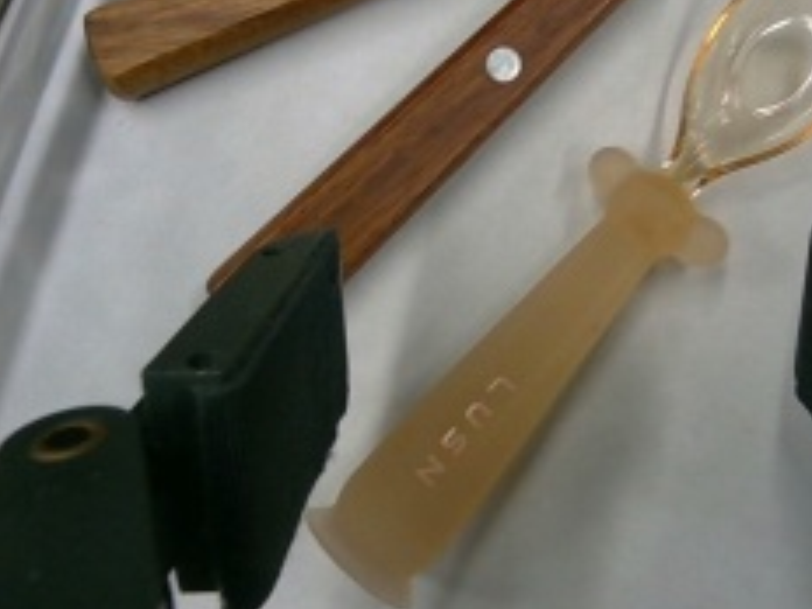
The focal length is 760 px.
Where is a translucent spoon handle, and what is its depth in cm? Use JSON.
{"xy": [418, 488], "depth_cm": 11.3}
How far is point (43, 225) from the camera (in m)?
0.136
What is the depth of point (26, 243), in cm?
13.5
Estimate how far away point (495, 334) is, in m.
0.123
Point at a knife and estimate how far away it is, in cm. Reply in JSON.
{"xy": [369, 194], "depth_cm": 12.7}
